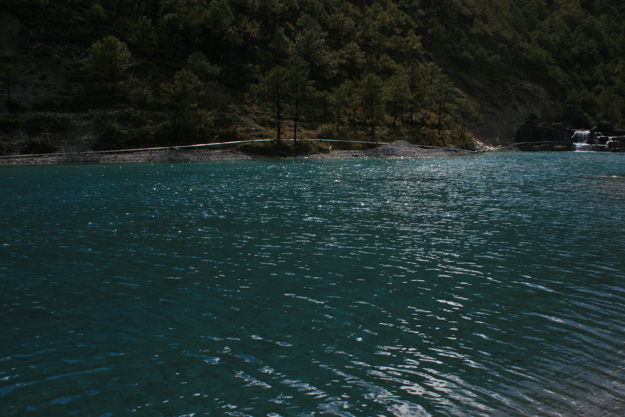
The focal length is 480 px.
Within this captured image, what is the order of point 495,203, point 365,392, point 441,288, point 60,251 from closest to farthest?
point 365,392, point 441,288, point 60,251, point 495,203

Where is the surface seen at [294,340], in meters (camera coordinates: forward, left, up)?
(10.17, 0.37, -2.84)

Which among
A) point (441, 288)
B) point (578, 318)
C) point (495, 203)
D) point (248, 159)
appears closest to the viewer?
point (578, 318)

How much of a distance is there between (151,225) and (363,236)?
10188mm

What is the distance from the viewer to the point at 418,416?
722 cm

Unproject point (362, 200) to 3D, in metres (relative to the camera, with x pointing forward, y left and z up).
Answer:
(31.04, -3.27, 0.52)

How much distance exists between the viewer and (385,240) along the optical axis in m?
19.6

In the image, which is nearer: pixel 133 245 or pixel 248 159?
pixel 133 245

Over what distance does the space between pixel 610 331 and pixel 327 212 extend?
1748 cm

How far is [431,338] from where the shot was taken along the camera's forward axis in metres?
10.0

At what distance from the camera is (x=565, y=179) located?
43.1 meters

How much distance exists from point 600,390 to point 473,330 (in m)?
3.03

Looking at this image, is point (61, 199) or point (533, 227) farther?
point (61, 199)

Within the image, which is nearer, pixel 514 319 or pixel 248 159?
pixel 514 319

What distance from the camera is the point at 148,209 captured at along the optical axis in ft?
91.7

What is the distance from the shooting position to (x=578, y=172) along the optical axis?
51477 mm

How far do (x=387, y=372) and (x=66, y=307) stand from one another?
28.0 ft

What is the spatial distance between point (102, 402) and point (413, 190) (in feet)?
101

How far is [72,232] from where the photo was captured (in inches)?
859

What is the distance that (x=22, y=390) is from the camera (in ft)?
27.6

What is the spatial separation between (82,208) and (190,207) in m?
5.91

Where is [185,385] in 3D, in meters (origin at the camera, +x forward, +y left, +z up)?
(8.38, 2.20, -3.10)

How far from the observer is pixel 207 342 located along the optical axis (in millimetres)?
10189
